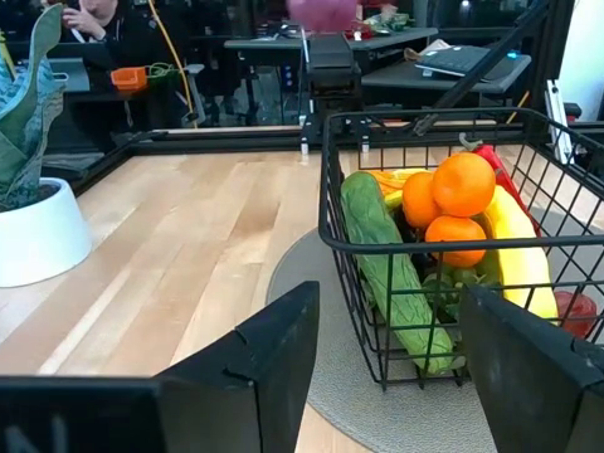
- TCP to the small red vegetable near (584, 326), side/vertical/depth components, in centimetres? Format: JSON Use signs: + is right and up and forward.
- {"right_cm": 14.9, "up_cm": -10.3, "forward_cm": 14.5}
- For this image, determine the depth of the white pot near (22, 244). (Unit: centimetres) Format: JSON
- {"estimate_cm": 36.7}
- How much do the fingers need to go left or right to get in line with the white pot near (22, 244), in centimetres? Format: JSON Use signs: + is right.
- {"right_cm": -31.4}
